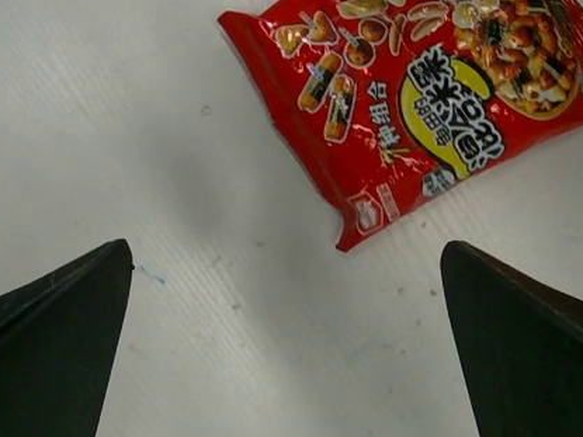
Operator: How much is the distance from the glossy red packet at <434, 110> to the spot at pixel <548, 232>? Tell me briefly.
Robot: About 3.4 inches.
Operator: Which is at less depth: the glossy red packet at <434, 110> or the spot at pixel <548, 232>? Tell me briefly.
Robot: The glossy red packet at <434, 110>, I think.
Operator: Measure the spot at pixel <336, 429> to the spot at pixel <358, 240>, straight line. Tell me briefly.
Robot: Approximately 3.9 inches.
Operator: Tell me how much more distant the spot at pixel <358, 240> is than the spot at pixel <579, 315>. Tell me briefly.
Robot: 5.8 inches, approximately.
